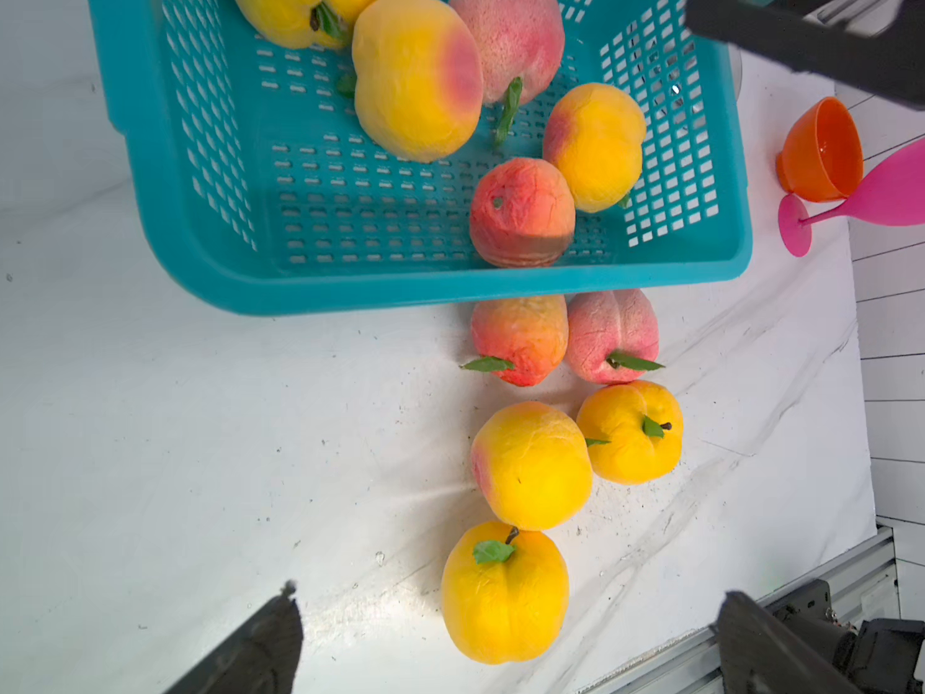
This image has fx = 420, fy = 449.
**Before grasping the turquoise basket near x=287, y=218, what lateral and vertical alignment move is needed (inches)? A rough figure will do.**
5 inches to the left / 2 inches up

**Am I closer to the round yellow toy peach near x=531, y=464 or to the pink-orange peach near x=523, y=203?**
The round yellow toy peach

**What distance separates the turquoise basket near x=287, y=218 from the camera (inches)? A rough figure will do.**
10 inches

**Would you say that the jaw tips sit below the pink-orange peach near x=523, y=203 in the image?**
Yes

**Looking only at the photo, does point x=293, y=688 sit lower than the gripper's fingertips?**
Yes

